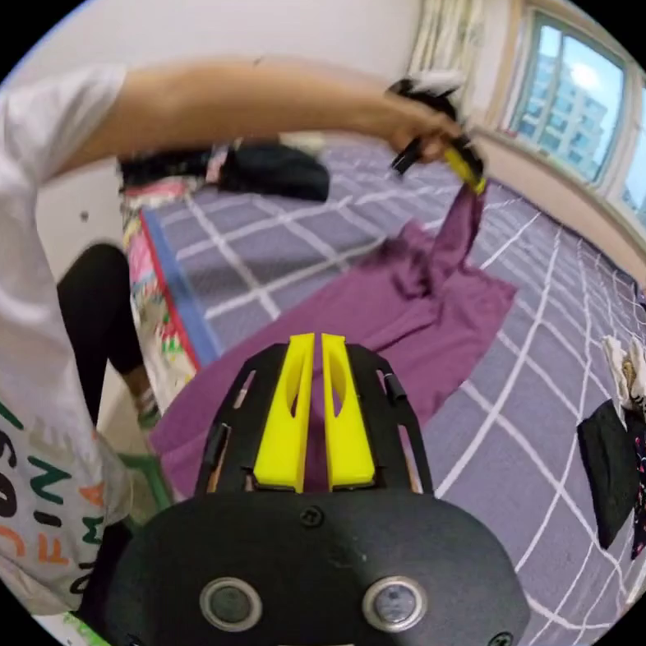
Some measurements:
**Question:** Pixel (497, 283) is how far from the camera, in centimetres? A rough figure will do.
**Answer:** 43

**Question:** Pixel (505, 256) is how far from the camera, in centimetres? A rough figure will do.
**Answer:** 55

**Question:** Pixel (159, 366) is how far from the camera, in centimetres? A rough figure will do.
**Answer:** 28

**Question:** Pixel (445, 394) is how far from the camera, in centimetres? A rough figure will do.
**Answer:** 27

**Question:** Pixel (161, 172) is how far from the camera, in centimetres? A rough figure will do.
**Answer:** 51

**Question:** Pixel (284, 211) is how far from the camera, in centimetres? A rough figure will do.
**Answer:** 52

